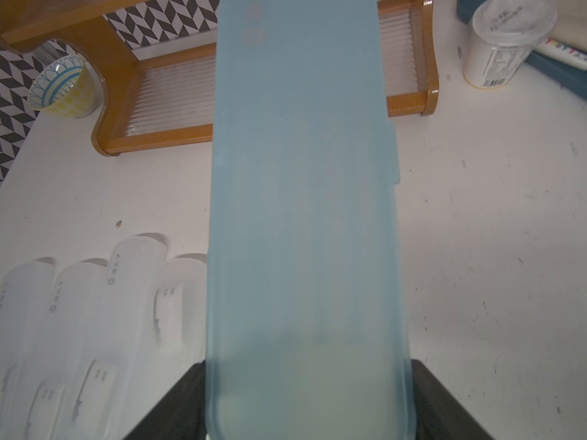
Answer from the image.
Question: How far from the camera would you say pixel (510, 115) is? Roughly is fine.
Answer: 28 centimetres

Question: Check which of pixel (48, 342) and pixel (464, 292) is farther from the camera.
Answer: pixel (48, 342)

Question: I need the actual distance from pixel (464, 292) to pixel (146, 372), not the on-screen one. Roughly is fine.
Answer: 33 centimetres

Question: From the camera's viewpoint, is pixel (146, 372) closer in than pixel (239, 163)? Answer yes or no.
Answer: no

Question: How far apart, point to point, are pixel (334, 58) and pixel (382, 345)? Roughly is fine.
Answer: 11 centimetres

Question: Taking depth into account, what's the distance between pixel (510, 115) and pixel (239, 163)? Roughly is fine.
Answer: 32 centimetres

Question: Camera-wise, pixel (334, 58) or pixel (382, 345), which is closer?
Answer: pixel (382, 345)

